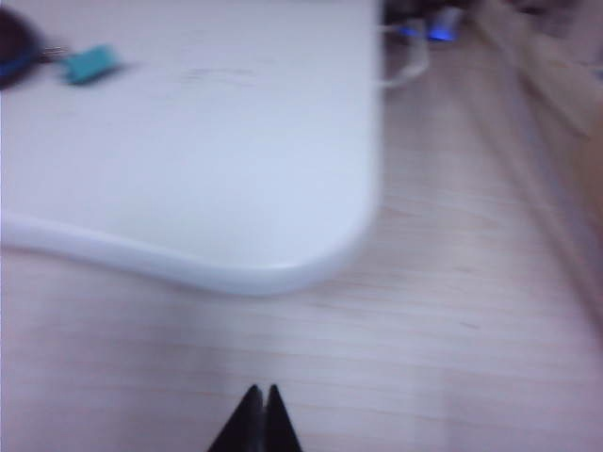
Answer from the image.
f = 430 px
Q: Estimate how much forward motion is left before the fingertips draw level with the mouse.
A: 17.2 centimeters.
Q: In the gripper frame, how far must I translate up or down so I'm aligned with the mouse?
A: 4.7 centimeters up.
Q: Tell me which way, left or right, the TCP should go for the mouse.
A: Left.
